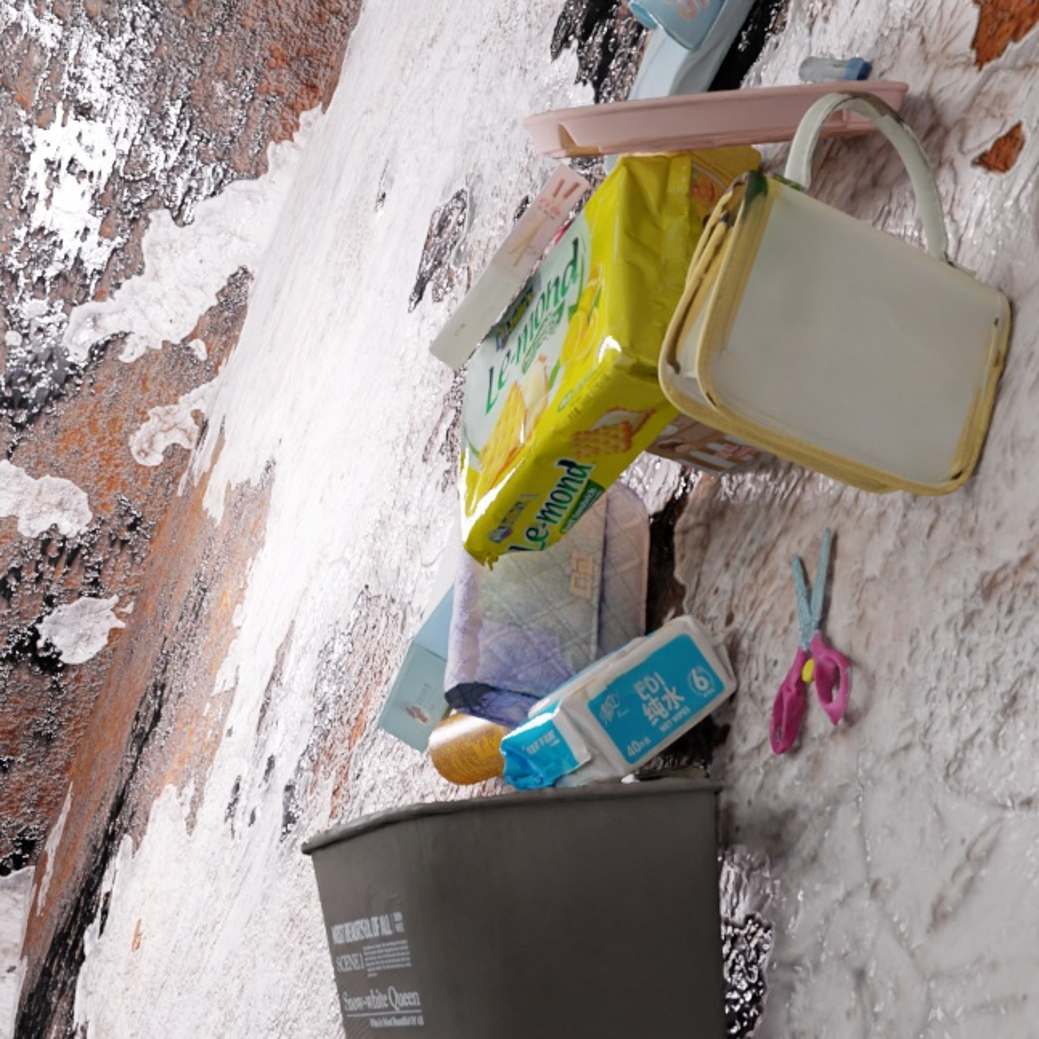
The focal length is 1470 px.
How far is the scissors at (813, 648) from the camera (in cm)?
82.0
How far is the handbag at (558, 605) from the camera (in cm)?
100.2
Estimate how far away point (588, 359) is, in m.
0.854
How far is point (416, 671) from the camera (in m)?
1.159
